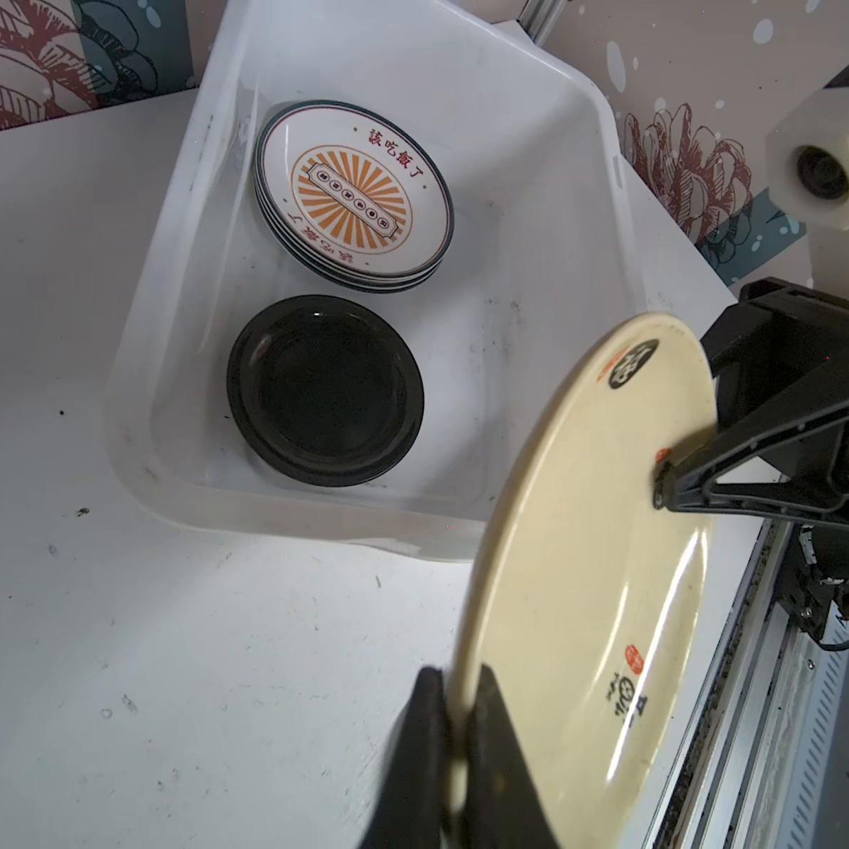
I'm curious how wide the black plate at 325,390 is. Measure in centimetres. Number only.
14.9
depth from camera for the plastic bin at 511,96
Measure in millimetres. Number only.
452
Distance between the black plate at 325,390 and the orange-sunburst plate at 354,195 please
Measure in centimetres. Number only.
17.9
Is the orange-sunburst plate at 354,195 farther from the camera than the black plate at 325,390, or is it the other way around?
orange-sunburst plate
